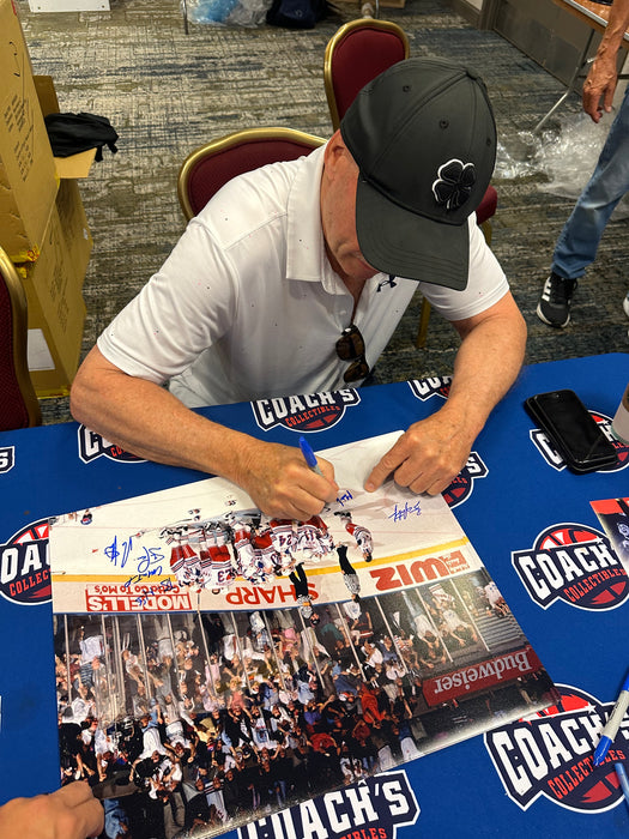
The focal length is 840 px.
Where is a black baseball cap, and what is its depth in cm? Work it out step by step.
Location: (419, 168)
Edges: (415, 278), (424, 60)
Span in pixels = √((424 − 415)² + (278 − 60)²) = 218 px
Physical span ≈ 24.5 cm
Distance from the camera = focal length × physical span / span in pixels = 840 × 24.5 / 218 = 94.4 cm
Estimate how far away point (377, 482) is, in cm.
101.3
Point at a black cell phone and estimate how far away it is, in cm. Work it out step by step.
Location: (572, 430)
Edges: (537, 393), (605, 468)
Span in pixels = √((605 − 537)² + (468 − 393)²) = 101 px
Physical span ≈ 13.0 cm
Distance from the camera = focal length × physical span / span in pixels = 840 × 13.0 / 101 = 108.1 cm
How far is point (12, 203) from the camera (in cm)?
160.1
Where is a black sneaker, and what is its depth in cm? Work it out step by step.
Location: (556, 301)
Edges: (550, 325), (562, 277)
Span in pixels = √((562 − 550)² + (325 − 277)²) = 49 px
Physical span ≈ 13.2 cm
Distance from the camera = focal length × physical span / span in pixels = 840 × 13.2 / 49 = 226.3 cm
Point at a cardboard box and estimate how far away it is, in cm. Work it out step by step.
Location: (56, 296)
Edges: (49, 394), (68, 181)
Span in pixels = √((68 − 49)² + (394 − 181)²) = 214 px
Physical span ≈ 49.1 cm
Distance from the camera = focal length × physical span / span in pixels = 840 × 49.1 / 214 = 192.7 cm
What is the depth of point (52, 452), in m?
1.032
